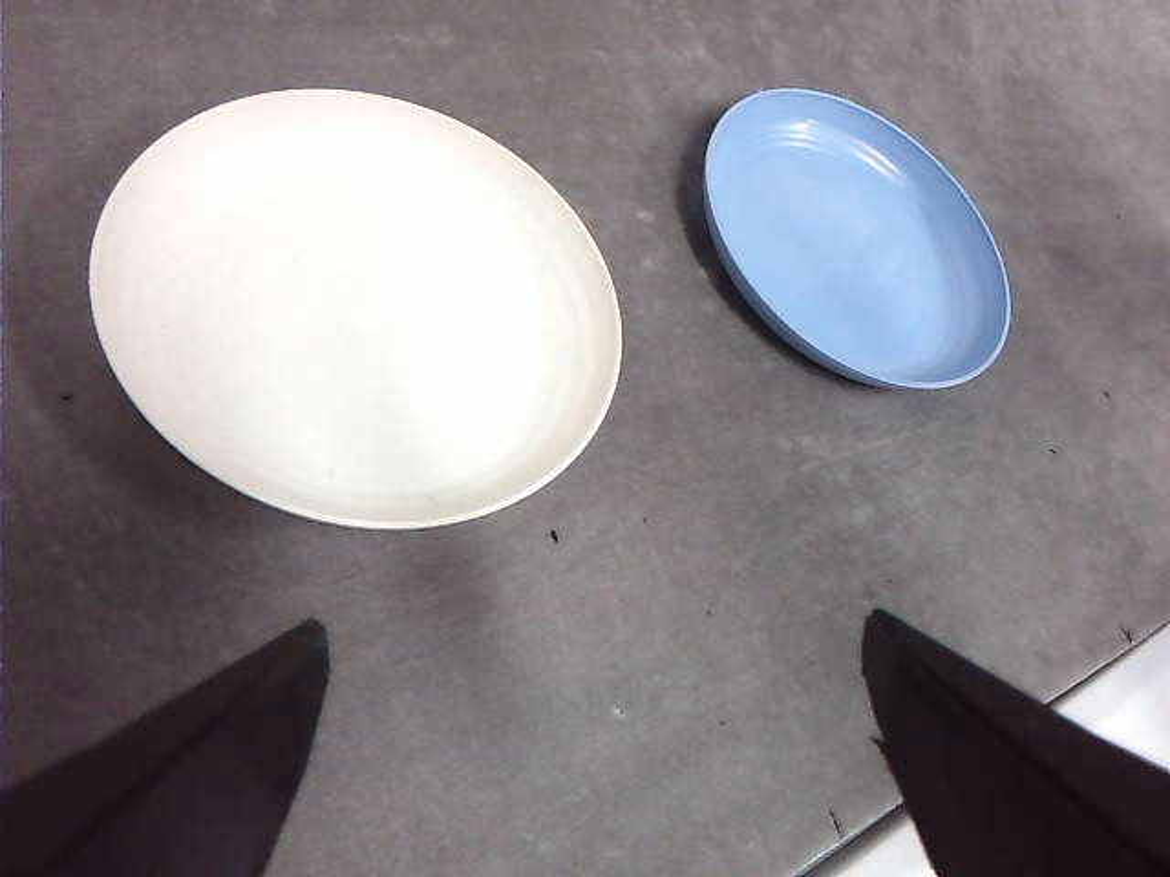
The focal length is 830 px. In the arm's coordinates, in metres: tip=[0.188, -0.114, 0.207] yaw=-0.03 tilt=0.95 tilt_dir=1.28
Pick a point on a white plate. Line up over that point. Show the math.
White plate: pixel (357, 304)
Going straight down, the gripper lands at: (409, 808)
Offset right in the picture ~ -0.047 m
Offset up in the picture ~ 0.189 m
Picture right, in the arm's axes = (cos(yaw), sin(yaw)) = (cos(-0.03), sin(-0.03)) = (1.000, -0.030)
Picture up, in the arm's axes = (-sin(yaw), cos(yaw)) = (0.030, 1.000)
Move = offset right * picture right + offset up * picture up = -0.047 * (1.000, -0.030) + 0.189 * (0.030, 1.000) = (-0.041, 0.190) m
New position = tip + move = (0.188, -0.114) + (-0.041, 0.190) = (0.147, 0.076) m
Length of the move = sqrt((-0.041)**2 + 0.190**2) = 0.194 m
Already lined up (within 0.02 m)? 0.194 >= 0.02, so no
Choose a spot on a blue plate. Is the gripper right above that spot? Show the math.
Blue plate: pixel (858, 236)
Going straight down, the gripper lands at: (409, 808)
Offset right in the picture ~ 0.223 m
Offset up in the picture ~ 0.319 m
Picture right, in the arm's axes = (cos(yaw), sin(yaw)) = (cos(-0.03), sin(-0.03)) = (1.000, -0.030)
Picture up, in the arm's axes = (-sin(yaw), cos(yaw)) = (0.030, 1.000)
Move = offset right * picture right + offset up * picture up = 0.223 * (1.000, -0.030) + 0.319 * (0.030, 1.000) = (0.233, 0.312) m
New position = tip + move = (0.188, -0.114) + (0.233, 0.312) = (0.421, 0.198) m
Length of the move = sqrt(0.233**2 + 0.312**2) = 0.389 m
Lined up (within 0.02 m)? 0.389 >= 0.02, so no
